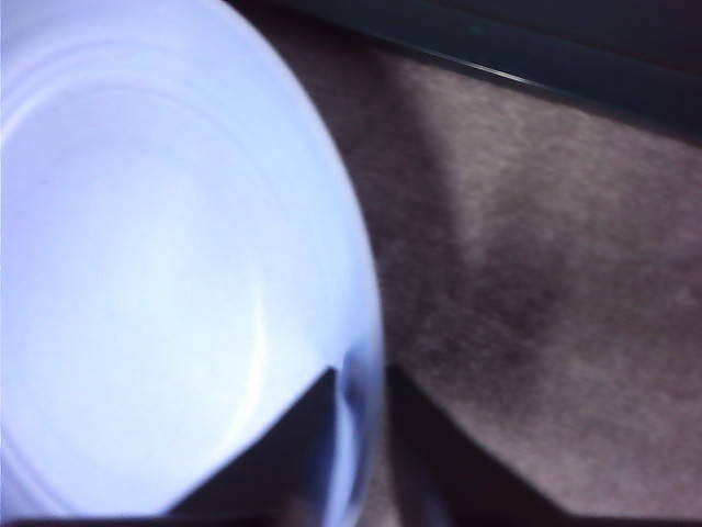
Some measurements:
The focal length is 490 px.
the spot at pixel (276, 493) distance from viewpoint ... 6.9 cm
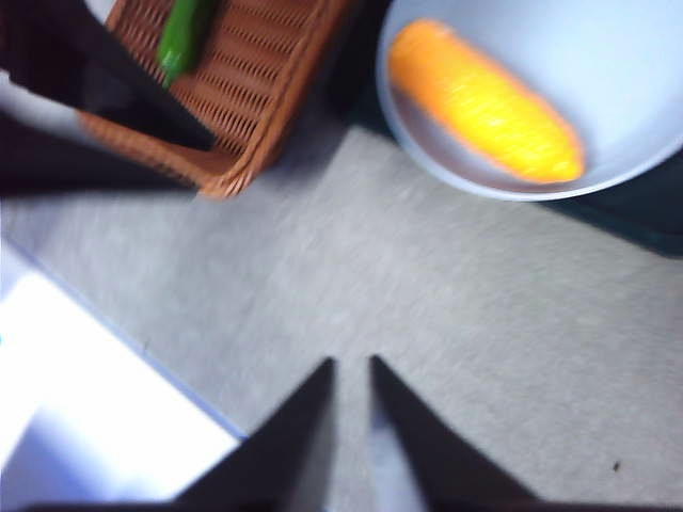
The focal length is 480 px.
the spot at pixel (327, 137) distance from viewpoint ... 36.6 cm
